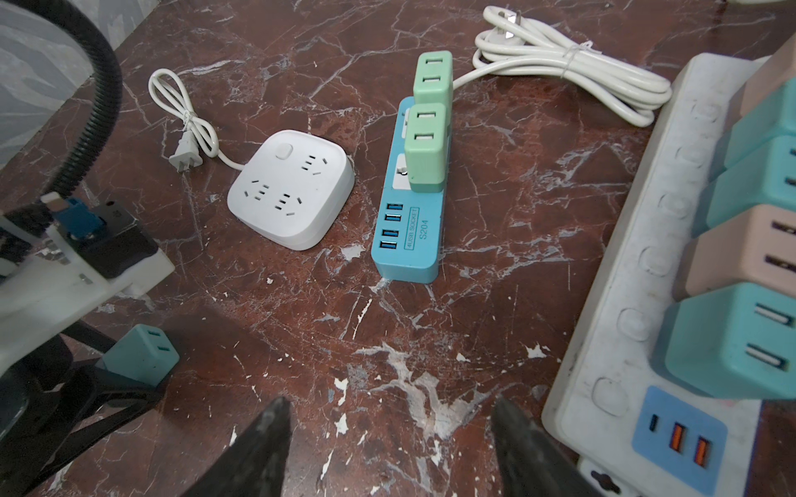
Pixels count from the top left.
Operator: To crop the white square power strip at (606, 377) out of this picture while leaving the plug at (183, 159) in, which edge, right or left, should the crop come from?
Robot: right
Operator: Sliding the plug straight sideways in the image until it meets the blue power strip at (407, 239), which direction would it travel: left or right?
Robot: right
Operator: If the photo were read like a map with north at the top, which of the white square power strip at (606, 377) or the white square socket would be further south?
Robot: the white square power strip
Operator: If the two objects switched spots, which would shift right in the camera's view, the white square power strip at (606, 377) or the white square socket?
Robot: the white square socket
Operator: In the camera view, is neither 'the gripper is left of the white square socket' nor 'the white square socket is right of the gripper' false?
Robot: no
